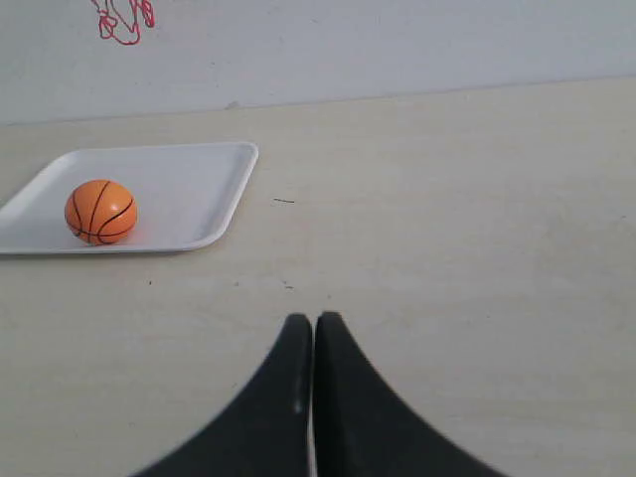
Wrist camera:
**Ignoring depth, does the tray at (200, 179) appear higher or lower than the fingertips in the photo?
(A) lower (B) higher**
B

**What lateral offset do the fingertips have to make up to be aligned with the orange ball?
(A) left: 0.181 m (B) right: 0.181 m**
A

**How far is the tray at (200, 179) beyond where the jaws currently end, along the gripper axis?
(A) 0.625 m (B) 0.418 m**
B

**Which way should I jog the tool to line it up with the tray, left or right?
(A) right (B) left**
B

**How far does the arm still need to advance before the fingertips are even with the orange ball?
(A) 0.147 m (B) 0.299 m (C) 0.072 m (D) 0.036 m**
B

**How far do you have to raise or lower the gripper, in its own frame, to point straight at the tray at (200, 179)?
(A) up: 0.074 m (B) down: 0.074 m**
B

